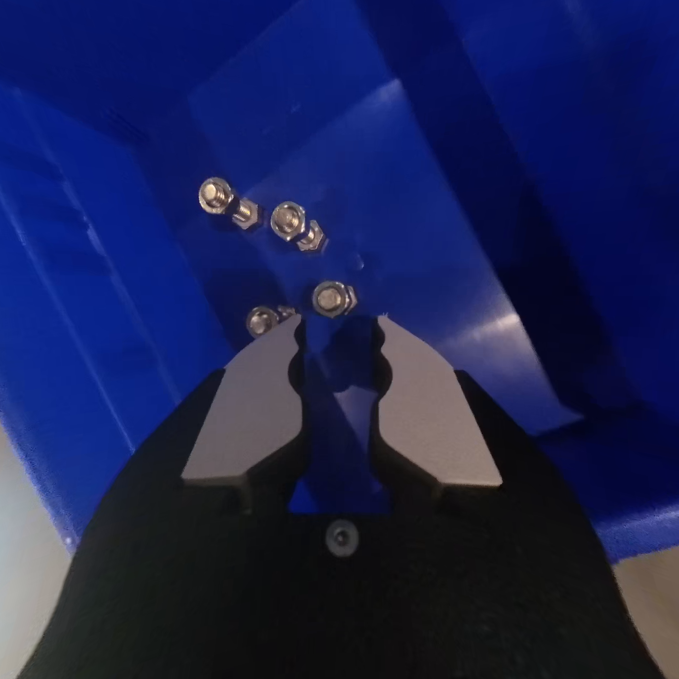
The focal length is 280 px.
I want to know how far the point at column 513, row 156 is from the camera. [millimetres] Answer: 137 millimetres
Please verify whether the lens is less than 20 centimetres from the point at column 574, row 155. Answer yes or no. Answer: yes
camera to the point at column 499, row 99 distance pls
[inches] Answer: 5.3 inches
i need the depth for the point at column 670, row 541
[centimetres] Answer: 9.9 centimetres
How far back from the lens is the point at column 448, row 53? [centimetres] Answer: 13.7 centimetres
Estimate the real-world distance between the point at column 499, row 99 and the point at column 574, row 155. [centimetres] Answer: 4.9 centimetres
